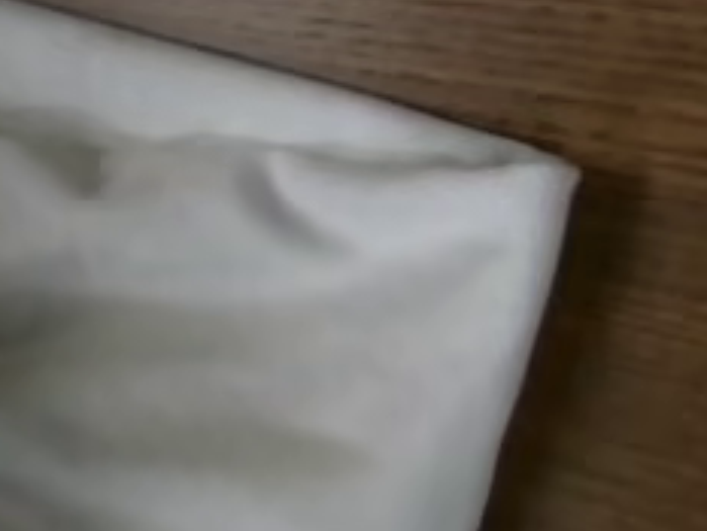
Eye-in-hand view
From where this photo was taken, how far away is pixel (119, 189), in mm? about 218 millimetres
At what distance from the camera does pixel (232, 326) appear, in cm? about 21.1 centimetres
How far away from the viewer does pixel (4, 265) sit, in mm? about 230 millimetres
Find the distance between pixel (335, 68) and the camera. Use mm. about 193 millimetres
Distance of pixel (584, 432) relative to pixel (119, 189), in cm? about 11.1 centimetres
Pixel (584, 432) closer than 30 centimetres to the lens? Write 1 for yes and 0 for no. 1
